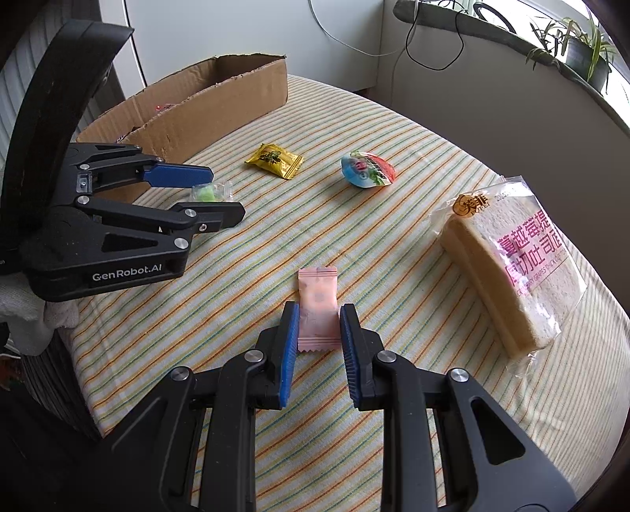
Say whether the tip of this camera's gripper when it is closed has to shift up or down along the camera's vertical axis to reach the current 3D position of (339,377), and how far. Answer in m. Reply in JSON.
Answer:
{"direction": "down", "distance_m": 0.027}

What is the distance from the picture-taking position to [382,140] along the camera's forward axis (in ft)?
0.702

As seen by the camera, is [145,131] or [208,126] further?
[208,126]

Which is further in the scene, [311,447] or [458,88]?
[458,88]

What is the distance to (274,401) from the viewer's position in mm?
64

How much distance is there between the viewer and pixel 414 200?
17.1cm

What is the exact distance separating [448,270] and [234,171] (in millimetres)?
182

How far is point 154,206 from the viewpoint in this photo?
168 millimetres

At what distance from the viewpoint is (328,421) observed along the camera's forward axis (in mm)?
94

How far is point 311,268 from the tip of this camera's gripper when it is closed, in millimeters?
27

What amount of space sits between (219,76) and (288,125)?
198 mm

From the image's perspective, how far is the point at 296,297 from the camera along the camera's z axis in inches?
5.13

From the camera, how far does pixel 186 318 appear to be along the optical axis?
121mm

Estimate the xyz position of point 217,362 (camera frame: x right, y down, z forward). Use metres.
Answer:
(-0.051, 0.059, 0.109)

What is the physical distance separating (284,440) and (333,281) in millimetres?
90

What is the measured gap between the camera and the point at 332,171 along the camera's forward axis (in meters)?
0.187

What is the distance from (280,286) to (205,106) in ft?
0.568

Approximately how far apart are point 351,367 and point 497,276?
97 millimetres

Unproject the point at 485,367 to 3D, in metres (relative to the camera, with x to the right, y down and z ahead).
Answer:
(0.100, 0.070, 0.104)

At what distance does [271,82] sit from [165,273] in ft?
0.759

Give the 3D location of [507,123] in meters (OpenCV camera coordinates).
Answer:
(0.443, -0.291, 0.373)

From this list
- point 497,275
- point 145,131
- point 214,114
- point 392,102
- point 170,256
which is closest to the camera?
point 170,256

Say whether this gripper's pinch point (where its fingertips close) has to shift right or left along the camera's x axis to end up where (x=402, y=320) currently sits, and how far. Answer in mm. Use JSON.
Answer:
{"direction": "right", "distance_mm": 46}

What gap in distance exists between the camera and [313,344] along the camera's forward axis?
0.373 ft

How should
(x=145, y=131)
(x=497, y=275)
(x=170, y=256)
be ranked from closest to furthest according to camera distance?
1. (x=170, y=256)
2. (x=497, y=275)
3. (x=145, y=131)

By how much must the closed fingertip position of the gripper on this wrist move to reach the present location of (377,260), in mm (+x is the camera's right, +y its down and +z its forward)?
(36, -29, 15)

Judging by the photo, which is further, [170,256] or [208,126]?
[208,126]
